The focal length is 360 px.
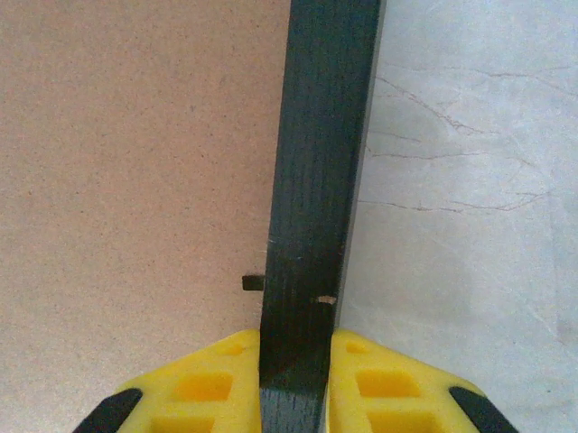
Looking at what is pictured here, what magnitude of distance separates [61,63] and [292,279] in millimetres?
107

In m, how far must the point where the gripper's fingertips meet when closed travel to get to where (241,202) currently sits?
0.05

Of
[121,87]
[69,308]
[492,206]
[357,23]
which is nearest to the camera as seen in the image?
[357,23]

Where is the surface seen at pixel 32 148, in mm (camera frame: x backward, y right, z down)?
(-128, -92, -25)

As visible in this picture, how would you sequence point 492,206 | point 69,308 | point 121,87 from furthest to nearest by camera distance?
point 69,308, point 121,87, point 492,206

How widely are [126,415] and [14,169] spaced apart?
0.12 meters

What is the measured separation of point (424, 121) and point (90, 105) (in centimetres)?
10.6

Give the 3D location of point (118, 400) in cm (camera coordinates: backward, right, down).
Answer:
(-6.1, -2.9, 3.2)

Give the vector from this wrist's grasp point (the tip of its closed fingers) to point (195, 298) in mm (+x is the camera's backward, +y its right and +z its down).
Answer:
(-29, -32, -7)

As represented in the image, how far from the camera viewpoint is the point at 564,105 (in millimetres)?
85

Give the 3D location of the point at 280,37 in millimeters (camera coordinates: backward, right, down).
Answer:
(-99, -1, -50)

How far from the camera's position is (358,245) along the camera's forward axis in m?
0.10

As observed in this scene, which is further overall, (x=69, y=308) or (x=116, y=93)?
(x=69, y=308)

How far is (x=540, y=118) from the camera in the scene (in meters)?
0.09

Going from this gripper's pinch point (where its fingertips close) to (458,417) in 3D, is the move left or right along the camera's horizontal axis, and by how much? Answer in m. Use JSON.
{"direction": "right", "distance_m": 0.026}

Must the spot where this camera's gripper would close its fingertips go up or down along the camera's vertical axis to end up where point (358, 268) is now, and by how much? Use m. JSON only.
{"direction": "up", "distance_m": 0.020}

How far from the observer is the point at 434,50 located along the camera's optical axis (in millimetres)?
89

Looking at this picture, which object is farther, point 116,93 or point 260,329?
point 116,93

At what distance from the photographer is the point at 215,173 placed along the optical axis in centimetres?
11.1

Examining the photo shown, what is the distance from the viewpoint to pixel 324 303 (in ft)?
0.28

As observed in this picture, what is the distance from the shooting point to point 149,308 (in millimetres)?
128

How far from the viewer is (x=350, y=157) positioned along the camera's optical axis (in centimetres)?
7.7

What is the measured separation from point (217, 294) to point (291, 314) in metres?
0.04

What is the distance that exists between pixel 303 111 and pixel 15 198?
0.402 feet

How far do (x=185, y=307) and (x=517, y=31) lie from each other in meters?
0.12

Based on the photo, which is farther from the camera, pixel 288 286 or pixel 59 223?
pixel 59 223

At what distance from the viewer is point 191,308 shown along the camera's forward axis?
0.403 feet
